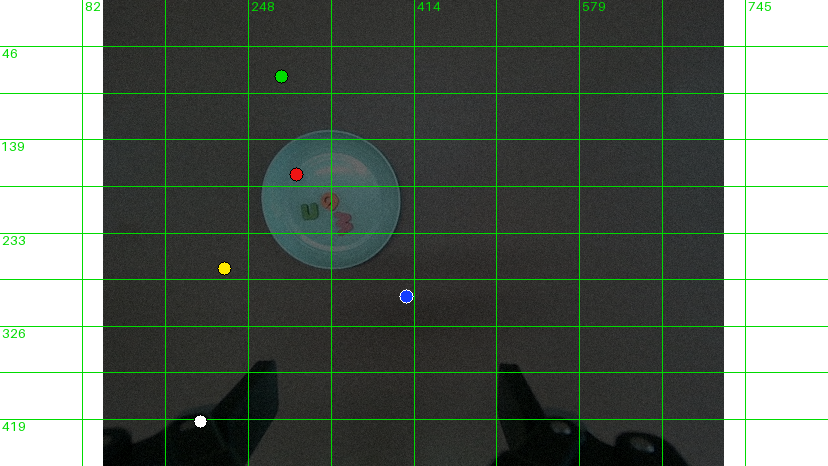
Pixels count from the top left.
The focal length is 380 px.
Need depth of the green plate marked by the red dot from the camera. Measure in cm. In this image, the depth of the green plate marked by the red dot is roughly 55.1 centimeters.
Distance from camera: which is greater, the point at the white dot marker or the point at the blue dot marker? As for the point at the white dot marker and the point at the blue dot marker, the farther away is the point at the blue dot marker.
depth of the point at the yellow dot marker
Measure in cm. The camera is separated from the point at the yellow dot marker by 57.5 centimeters.
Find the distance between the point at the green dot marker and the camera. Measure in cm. The point at the green dot marker has a depth from the camera of 53.8 centimeters.
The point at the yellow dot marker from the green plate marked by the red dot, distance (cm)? The segment joining the point at the yellow dot marker and the green plate marked by the red dot has a length of 18.6 centimeters.
